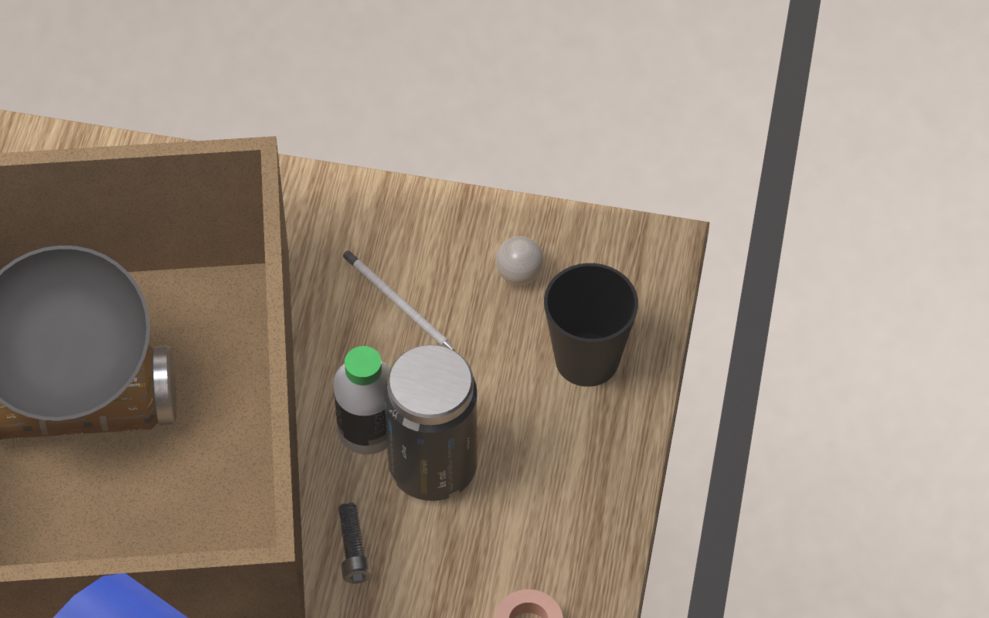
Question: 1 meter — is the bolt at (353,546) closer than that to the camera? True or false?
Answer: False.

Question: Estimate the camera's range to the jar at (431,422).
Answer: 2.04 meters.

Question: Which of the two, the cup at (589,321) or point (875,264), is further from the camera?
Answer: Point (875,264).

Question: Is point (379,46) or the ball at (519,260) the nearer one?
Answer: The ball at (519,260).

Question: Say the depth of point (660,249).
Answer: 2.29 meters.

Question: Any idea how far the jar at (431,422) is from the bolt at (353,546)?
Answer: 0.14 meters.

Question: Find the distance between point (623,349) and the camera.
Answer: 2.19 meters.

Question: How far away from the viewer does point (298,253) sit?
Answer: 2.29 meters.

